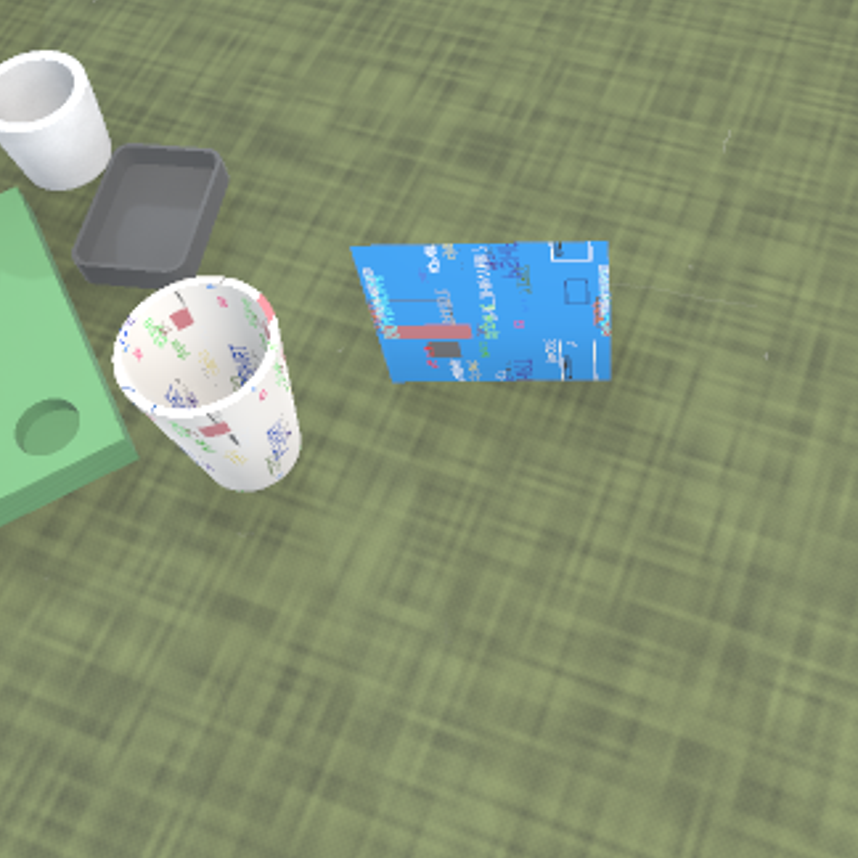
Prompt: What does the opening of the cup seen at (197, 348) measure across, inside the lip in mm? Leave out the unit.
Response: 49

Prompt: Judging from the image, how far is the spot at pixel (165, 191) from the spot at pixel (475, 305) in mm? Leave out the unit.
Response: 180

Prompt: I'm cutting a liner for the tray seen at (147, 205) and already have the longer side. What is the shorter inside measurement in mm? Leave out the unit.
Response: 45

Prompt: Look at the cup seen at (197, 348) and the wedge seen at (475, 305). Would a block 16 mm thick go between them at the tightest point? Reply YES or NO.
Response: YES

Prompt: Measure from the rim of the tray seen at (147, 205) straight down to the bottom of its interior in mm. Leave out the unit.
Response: 11

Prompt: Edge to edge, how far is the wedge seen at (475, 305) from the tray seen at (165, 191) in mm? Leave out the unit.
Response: 87

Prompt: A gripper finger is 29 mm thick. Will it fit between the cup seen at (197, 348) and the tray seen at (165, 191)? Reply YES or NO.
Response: YES

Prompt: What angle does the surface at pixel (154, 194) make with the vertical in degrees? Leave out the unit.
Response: 90

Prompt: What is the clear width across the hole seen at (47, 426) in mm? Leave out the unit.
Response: 24

